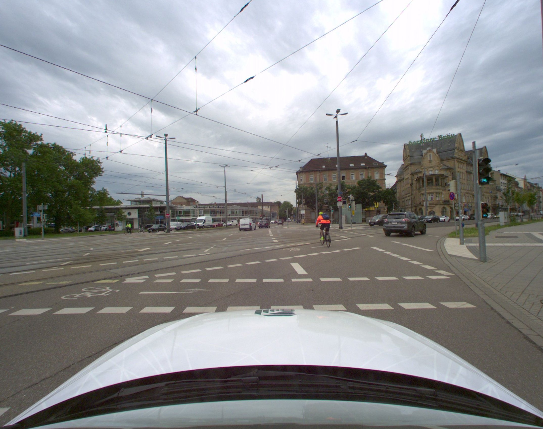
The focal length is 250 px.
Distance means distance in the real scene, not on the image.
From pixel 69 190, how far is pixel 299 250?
183 ft

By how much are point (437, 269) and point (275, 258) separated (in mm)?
4863

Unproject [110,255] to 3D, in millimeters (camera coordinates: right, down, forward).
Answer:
(-7375, 1840, 11259)

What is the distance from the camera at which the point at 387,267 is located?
281 inches

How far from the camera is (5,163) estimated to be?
41.2 m

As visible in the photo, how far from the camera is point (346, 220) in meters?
51.4

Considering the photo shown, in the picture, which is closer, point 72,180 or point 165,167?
point 165,167

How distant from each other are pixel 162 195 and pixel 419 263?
34.4m

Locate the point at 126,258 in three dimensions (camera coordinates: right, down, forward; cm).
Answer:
(-580, 174, 984)

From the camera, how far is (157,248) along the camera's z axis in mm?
13537

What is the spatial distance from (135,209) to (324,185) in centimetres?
5907

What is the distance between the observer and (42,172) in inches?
1679

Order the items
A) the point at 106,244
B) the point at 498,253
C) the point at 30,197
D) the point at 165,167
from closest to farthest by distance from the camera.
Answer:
1. the point at 498,253
2. the point at 106,244
3. the point at 165,167
4. the point at 30,197

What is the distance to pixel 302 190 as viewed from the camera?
6318cm

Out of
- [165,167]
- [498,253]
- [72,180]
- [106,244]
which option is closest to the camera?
[498,253]

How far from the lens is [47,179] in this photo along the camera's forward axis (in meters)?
43.8

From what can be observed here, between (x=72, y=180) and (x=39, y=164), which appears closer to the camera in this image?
(x=39, y=164)

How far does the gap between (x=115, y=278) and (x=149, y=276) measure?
2.67 ft

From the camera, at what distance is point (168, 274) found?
6.58 metres

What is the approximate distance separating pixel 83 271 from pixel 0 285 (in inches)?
64.6

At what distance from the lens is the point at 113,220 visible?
54.6m

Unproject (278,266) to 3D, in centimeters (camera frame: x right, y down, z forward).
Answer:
(24, 156, 751)

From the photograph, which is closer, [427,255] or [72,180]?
[427,255]
